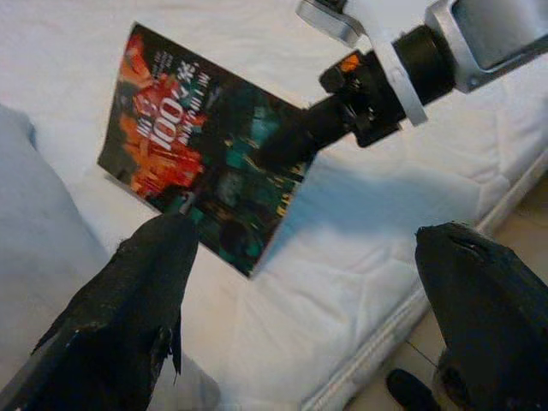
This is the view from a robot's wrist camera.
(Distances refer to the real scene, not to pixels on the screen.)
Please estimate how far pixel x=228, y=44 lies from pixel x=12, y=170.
About 38.8 centimetres.
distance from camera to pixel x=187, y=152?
About 31.2 centimetres.
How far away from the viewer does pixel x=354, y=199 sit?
About 36.2 centimetres.
